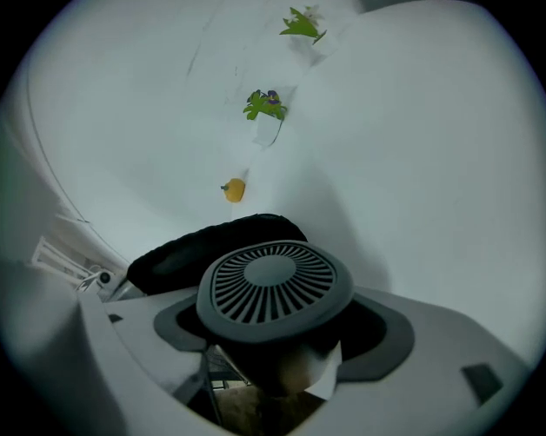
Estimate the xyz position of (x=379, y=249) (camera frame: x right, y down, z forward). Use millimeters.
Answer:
(81, 24, 82)

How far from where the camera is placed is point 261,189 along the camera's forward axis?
1.121ft

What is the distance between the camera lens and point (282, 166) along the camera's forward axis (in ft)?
0.85

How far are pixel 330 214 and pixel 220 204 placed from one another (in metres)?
0.66

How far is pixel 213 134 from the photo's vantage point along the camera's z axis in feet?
1.29

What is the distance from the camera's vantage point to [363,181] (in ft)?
0.34

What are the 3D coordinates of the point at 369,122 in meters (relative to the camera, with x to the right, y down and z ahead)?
(0.100, -0.100, 0.100)

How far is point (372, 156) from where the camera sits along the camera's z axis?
0.10m

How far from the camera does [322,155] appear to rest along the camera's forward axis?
0.16 meters

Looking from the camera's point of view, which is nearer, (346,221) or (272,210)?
(346,221)

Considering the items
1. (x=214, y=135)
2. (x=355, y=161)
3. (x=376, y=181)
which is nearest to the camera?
(x=376, y=181)

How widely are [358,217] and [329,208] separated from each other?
3.6 centimetres

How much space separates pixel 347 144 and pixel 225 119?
41.4 cm

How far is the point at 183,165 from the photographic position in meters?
0.47

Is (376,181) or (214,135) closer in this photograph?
(376,181)

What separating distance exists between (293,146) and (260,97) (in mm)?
198

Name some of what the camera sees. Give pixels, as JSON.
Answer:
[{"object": "hair dryer", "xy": [274, 286]}]

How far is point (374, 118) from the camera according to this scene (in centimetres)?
9.5
